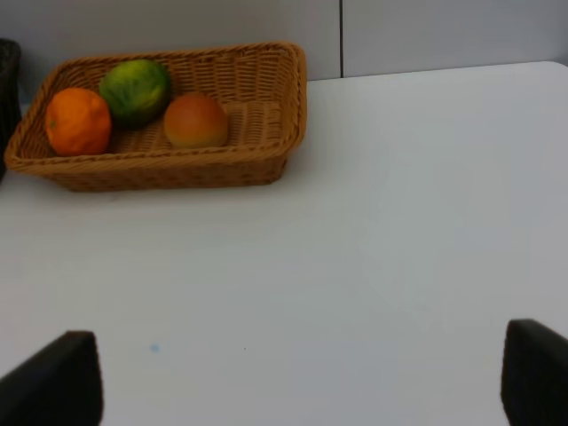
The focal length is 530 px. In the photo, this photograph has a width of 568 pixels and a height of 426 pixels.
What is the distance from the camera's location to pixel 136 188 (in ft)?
1.839

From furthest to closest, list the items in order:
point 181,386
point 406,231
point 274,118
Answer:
point 274,118 → point 406,231 → point 181,386

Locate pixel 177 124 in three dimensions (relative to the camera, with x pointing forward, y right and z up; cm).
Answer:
(55.3, -10.8, 9.5)

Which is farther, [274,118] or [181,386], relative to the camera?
[274,118]

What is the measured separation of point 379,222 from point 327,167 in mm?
96

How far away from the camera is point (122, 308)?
463 mm

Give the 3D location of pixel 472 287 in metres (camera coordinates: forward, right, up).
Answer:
(0.447, 0.158, -0.059)

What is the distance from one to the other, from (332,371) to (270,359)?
4.9 centimetres

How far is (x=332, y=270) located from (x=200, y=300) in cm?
11.8

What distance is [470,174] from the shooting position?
54.4 centimetres

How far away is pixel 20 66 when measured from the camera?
26.00 inches

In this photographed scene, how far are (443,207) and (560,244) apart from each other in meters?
0.104

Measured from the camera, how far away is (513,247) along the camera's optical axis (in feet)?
1.556

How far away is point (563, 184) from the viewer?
52.3 cm

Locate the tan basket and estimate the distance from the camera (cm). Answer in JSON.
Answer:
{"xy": [177, 169], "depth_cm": 51.2}

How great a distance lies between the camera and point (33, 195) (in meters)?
0.579

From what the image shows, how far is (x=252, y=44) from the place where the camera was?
0.627 meters

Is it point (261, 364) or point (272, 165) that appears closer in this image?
point (261, 364)
